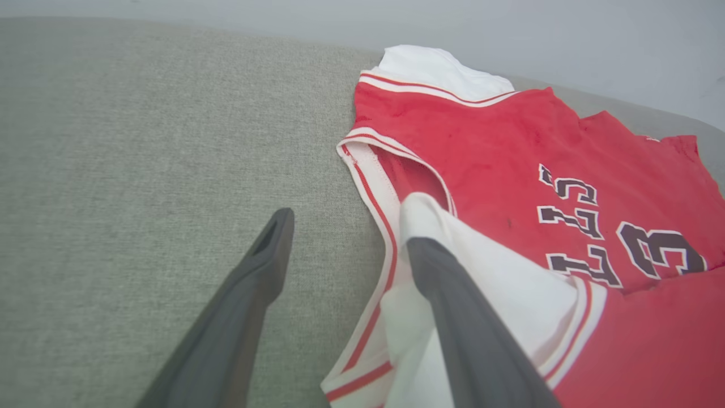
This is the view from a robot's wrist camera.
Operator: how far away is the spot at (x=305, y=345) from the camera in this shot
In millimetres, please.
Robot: 130 millimetres
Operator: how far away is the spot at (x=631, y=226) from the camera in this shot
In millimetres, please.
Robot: 212 millimetres
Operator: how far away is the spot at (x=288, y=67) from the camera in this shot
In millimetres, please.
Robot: 240 millimetres
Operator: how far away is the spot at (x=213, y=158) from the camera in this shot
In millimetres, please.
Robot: 171 millimetres
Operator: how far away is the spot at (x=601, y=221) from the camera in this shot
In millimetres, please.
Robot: 208 millimetres
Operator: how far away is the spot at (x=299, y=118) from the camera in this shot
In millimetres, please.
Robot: 204 millimetres
